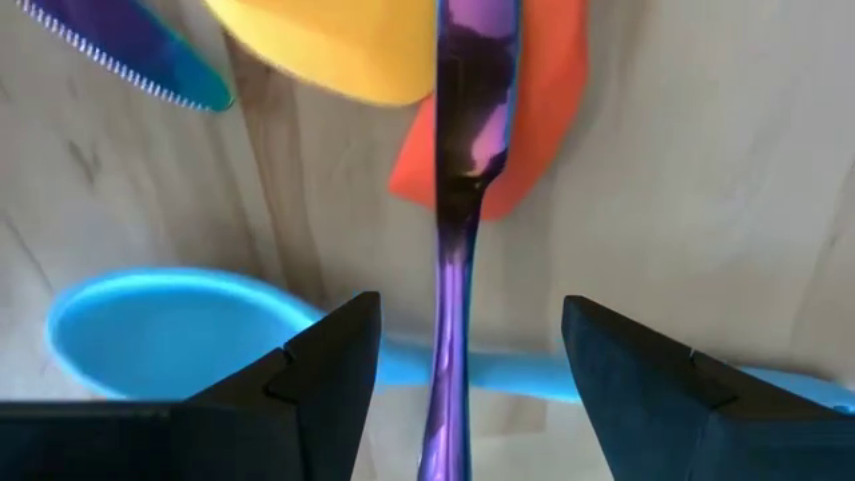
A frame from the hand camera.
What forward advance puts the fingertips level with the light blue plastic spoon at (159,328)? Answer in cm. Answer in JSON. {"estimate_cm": 2.4}
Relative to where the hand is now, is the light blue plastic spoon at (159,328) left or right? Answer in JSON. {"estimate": "left"}
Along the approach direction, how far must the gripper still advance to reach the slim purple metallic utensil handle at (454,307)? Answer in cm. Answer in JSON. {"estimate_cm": 1.5}
